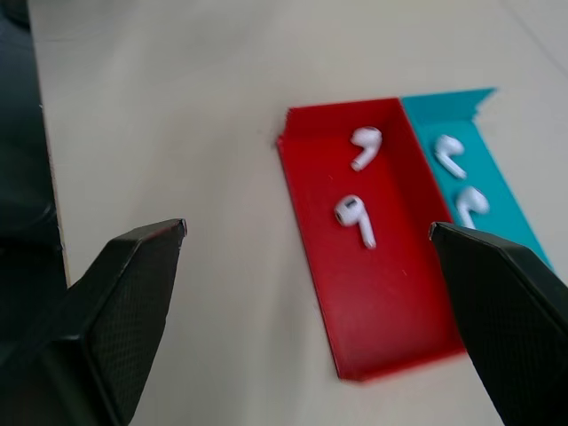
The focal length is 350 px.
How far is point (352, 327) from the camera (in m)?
0.22
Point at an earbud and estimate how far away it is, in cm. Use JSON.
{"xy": [367, 138], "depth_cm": 26.8}
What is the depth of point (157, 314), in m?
0.08
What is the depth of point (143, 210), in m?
0.23
